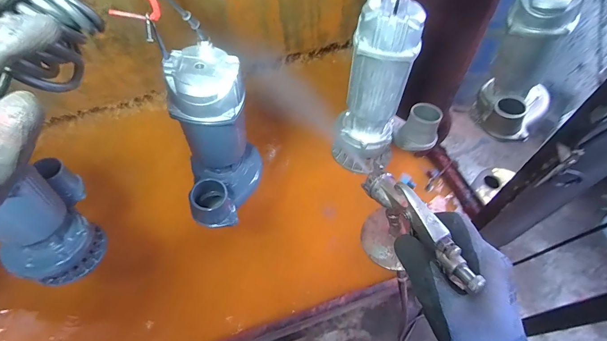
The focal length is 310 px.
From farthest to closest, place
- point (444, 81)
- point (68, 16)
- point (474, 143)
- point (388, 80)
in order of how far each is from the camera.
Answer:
point (474, 143) > point (444, 81) > point (388, 80) > point (68, 16)

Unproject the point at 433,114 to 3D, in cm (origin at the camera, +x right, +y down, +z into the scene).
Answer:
(30.3, -13.0, 72.5)

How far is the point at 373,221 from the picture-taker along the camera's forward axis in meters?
0.376

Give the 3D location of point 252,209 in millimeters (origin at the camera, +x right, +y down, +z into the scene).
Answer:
(-213, 164, 1308)

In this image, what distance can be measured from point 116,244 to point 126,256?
7.1 cm

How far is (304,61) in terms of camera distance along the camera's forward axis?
1783 millimetres

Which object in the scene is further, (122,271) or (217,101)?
(122,271)

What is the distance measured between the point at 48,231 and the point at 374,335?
1.418 m

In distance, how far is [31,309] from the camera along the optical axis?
1.154 m

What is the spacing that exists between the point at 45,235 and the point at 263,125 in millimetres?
1282

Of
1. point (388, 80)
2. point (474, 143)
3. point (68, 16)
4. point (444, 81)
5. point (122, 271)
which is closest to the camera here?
point (68, 16)

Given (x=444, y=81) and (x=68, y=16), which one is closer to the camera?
(x=68, y=16)

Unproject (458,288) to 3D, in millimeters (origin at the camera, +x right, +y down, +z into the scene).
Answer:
(120, 91, 240)

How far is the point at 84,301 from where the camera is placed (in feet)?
3.865

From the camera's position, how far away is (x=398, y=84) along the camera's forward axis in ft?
2.133

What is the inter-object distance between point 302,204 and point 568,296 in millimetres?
1408

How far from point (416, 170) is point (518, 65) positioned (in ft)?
2.194

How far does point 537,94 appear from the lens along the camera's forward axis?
85.3 centimetres

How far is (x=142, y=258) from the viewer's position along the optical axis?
4.188 ft

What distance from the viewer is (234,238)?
130.5 centimetres

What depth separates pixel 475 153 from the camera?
6.529 ft

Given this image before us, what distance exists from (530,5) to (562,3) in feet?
0.175
